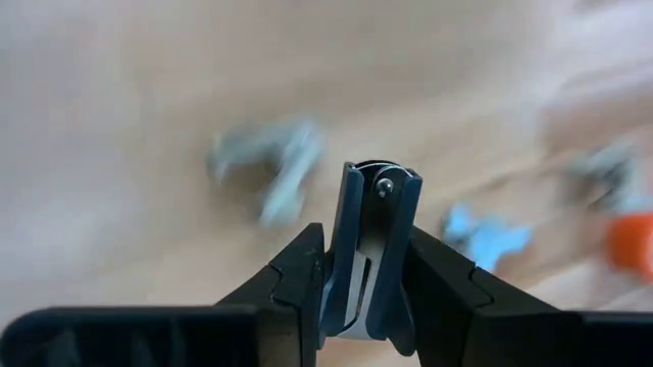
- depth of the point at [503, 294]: 63 millimetres
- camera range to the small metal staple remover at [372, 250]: 88 millimetres
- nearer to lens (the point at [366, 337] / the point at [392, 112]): the point at [366, 337]
